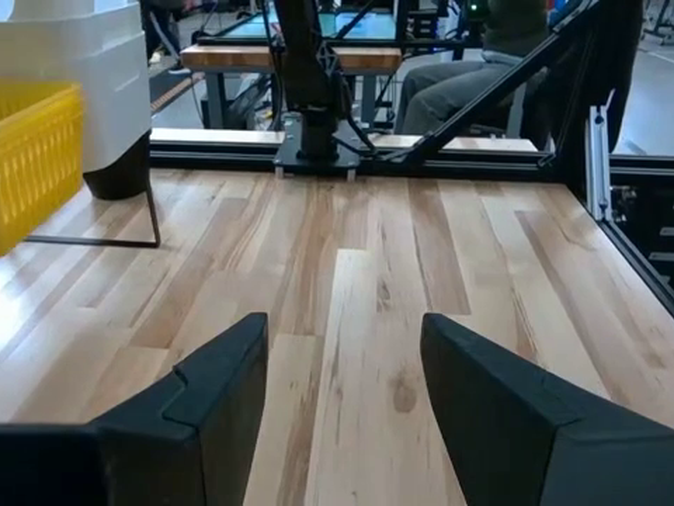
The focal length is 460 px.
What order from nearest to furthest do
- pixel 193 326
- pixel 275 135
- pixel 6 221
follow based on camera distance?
pixel 6 221 → pixel 193 326 → pixel 275 135

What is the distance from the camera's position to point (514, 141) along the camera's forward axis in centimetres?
82.0

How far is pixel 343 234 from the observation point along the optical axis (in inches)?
22.11

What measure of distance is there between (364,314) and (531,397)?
37.0cm

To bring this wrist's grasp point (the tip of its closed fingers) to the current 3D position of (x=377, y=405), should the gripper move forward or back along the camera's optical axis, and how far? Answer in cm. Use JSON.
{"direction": "forward", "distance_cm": 23.7}

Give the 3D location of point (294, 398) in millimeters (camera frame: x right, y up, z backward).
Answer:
(-33, -112, -348)

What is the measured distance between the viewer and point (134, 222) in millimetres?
571

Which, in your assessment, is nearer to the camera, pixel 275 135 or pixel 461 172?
pixel 461 172

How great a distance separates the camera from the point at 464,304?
1.486ft

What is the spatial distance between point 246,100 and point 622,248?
6.628 ft

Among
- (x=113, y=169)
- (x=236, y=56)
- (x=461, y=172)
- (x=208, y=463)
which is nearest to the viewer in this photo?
(x=208, y=463)

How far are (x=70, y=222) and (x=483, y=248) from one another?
0.516m

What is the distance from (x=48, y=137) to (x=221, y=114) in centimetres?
178.0

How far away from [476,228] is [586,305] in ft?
0.545

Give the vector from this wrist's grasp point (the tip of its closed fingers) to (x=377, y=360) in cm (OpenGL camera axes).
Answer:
(3.0, -7.1, -27.6)

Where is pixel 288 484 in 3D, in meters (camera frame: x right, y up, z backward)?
(-0.032, -0.150, -0.290)

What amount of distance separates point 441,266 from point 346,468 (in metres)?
0.265

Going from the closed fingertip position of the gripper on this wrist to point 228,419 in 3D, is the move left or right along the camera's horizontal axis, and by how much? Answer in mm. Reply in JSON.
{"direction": "left", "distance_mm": 21}

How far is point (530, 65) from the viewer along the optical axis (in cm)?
62.9

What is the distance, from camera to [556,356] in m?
0.397

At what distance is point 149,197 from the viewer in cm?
60.1

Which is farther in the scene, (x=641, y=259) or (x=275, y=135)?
(x=275, y=135)

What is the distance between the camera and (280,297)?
0.452 metres

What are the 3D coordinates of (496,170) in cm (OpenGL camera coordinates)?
(23.9, 12.4, -70.2)

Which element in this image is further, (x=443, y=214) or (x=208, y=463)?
(x=443, y=214)

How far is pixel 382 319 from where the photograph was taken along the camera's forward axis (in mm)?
430

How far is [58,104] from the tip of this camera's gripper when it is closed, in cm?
26.5
